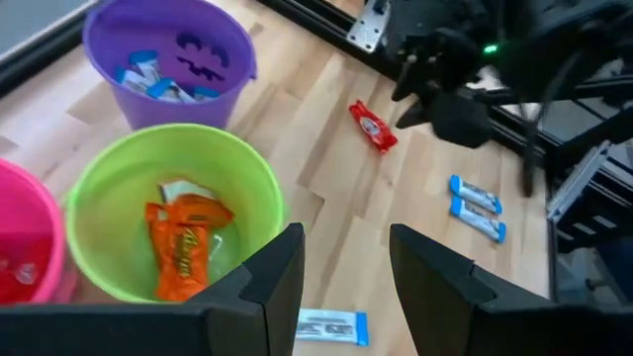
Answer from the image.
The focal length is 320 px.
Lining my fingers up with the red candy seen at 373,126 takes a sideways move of 7 cm right.
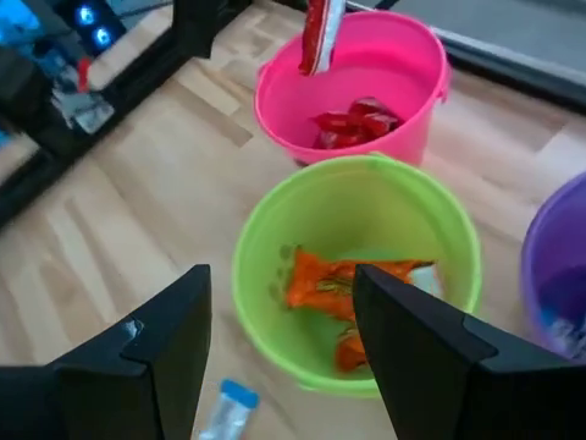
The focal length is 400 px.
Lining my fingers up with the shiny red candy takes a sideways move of 4 cm right.
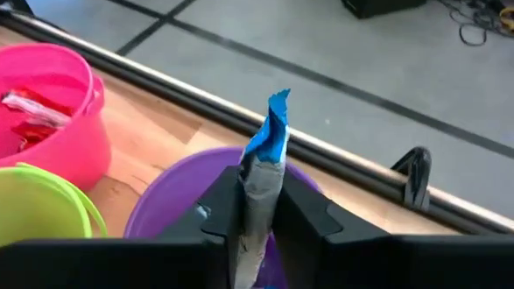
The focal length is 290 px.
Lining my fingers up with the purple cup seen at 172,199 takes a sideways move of 6 cm left.
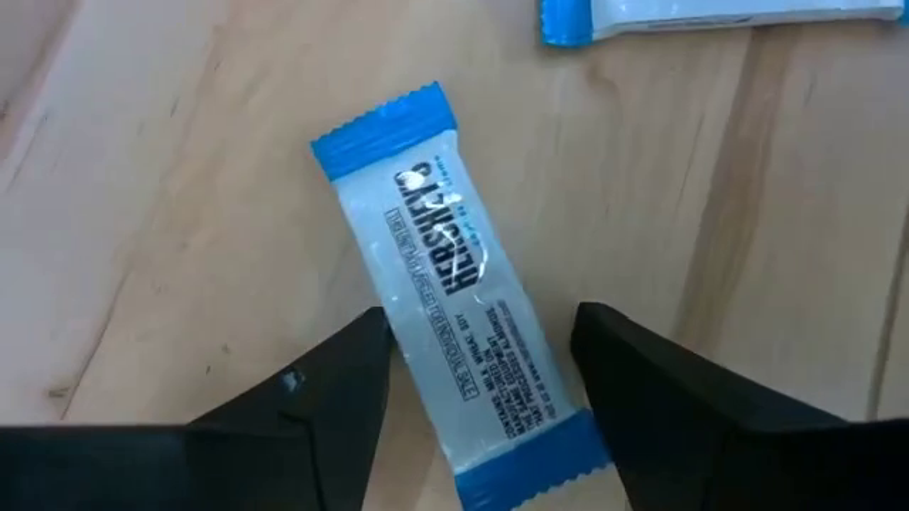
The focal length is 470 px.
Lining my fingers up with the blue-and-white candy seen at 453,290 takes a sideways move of 1 cm left.
